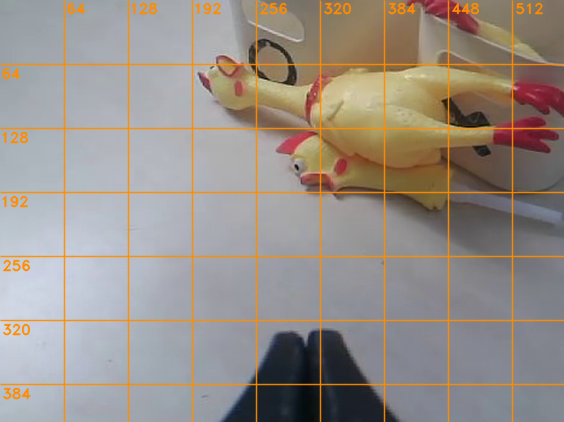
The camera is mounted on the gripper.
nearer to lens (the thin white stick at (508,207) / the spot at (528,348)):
The spot at (528,348).
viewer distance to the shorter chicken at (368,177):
537mm.
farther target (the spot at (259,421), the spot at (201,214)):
The spot at (201,214).
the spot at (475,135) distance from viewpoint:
434mm.
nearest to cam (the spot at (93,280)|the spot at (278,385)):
The spot at (278,385).
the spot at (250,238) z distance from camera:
517mm.
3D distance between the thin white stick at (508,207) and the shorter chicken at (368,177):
123mm.
